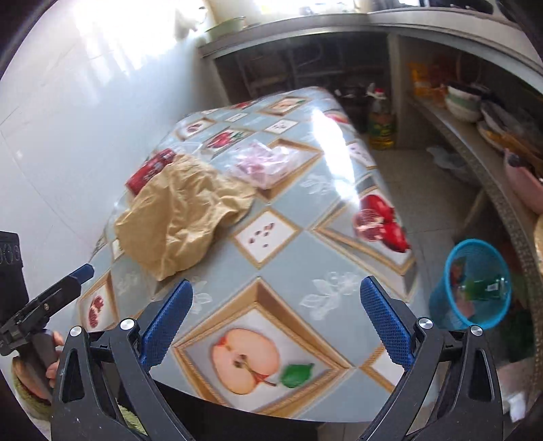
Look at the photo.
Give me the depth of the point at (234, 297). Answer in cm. around 20.6 cm
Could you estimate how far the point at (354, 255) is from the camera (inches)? around 7.6 in
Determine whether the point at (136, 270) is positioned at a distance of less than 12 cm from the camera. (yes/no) no
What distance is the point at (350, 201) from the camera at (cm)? around 23.7 cm
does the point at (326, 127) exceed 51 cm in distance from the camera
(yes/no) no
